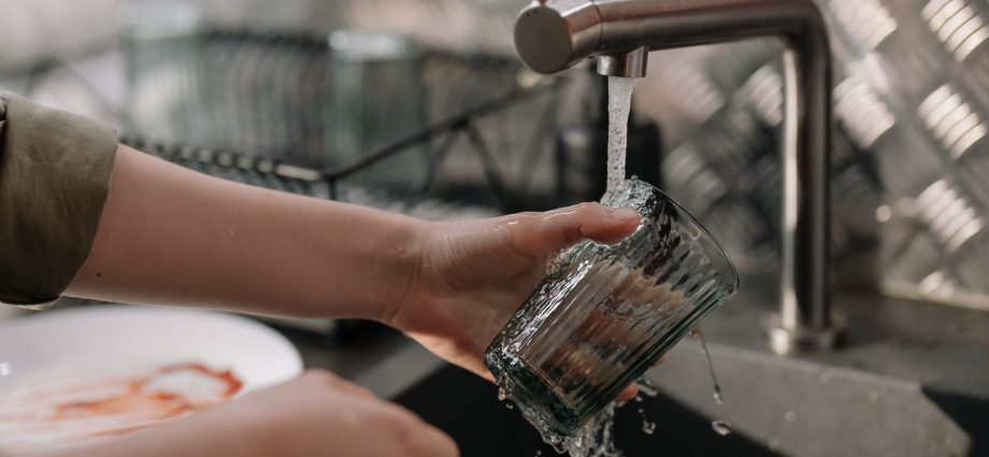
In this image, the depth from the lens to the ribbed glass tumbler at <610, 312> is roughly 73.9 cm.
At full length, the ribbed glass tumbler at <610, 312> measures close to 11.2 cm.
